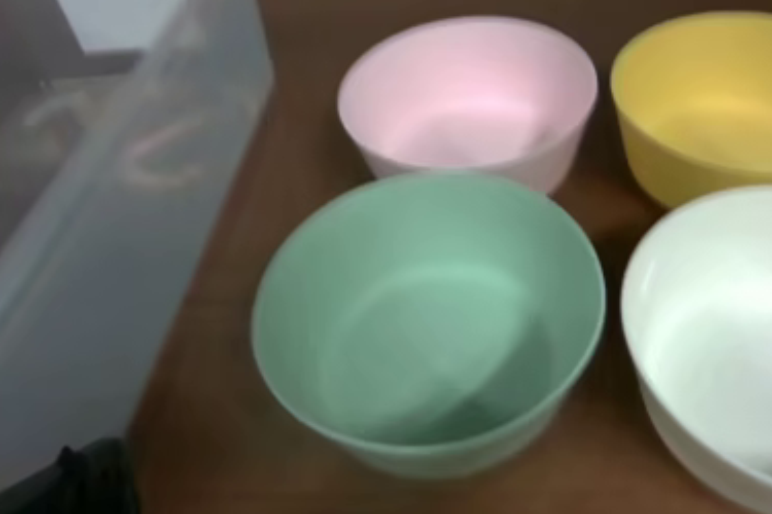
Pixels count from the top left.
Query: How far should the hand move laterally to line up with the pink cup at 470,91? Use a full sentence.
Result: Laterally, the pink cup at 470,91 lies away from the gripper tips by 0.2 inches right.
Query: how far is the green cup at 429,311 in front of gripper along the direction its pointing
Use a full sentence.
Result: The forward distance from the fingertips along the approach axis to the green cup at 429,311 is 6.5 inches.
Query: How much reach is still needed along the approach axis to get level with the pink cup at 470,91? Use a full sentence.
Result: The approach depth from the fingertips to the pink cup at 470,91 is about 11.6 inches.
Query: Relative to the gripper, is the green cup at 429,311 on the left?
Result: Yes
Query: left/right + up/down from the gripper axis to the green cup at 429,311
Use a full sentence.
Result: The in-plane displacement from the gripper axis to the green cup at 429,311 amounts to 0.5 inches left and 2.9 inches down.
